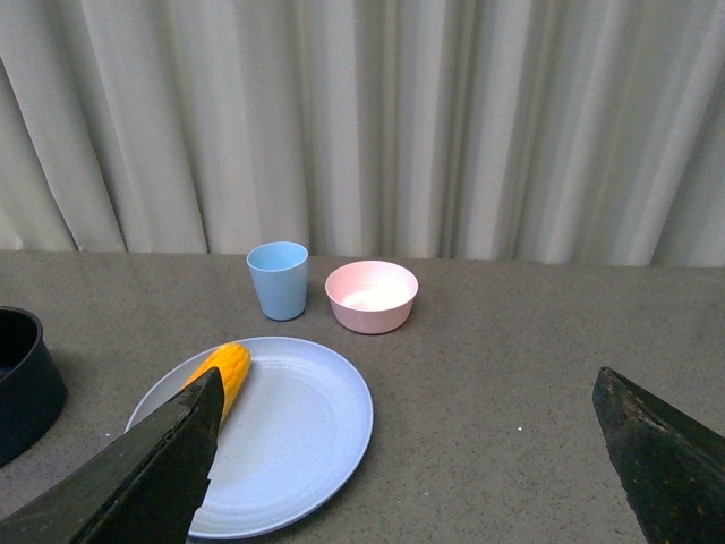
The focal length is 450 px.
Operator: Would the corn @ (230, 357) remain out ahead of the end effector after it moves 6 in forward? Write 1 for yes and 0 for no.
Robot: 1
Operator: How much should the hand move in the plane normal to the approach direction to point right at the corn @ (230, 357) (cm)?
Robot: left by 14.6, down by 23.4
